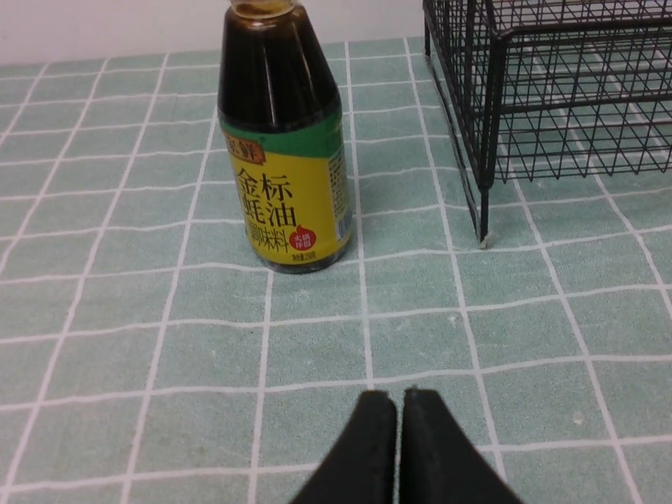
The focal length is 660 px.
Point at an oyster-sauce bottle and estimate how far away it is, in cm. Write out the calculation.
Location: (283, 147)
Edges: (225, 141), (342, 127)
Apparent size = sqrt((342 - 225)**2 + (141 - 127)**2) = 118 px
Real size ~ 5.2 cm
Distance = focal length * real size / apparent size = 660 * 5.2 / 118 = 29.1 cm
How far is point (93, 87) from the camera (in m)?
0.499
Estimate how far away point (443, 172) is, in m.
0.411
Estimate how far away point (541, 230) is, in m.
0.368
